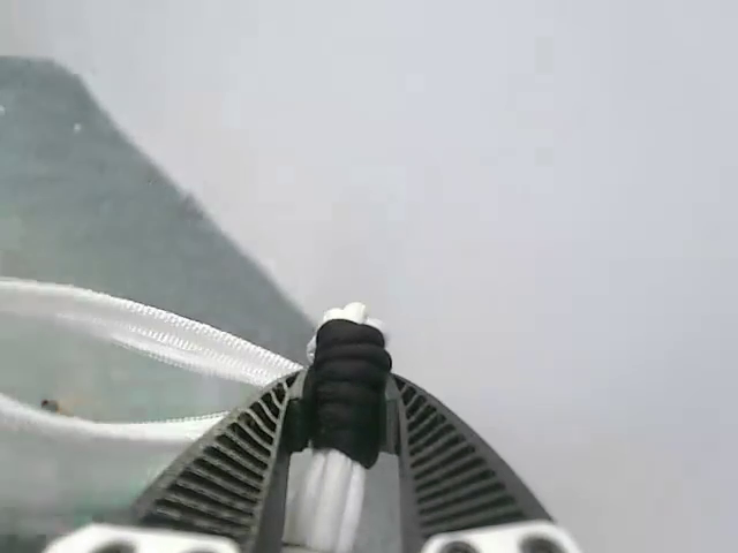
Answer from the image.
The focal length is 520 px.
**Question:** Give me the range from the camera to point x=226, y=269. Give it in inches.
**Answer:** It's 20.2 in away.

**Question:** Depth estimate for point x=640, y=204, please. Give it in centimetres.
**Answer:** That's 36.6 cm.

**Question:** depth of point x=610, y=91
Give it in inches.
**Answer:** It's about 14.1 in away.

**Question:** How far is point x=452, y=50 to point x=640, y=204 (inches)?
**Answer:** 7.1 in

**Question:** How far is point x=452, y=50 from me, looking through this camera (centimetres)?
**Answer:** About 40.2 cm.

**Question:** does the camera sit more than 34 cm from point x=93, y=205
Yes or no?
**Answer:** yes

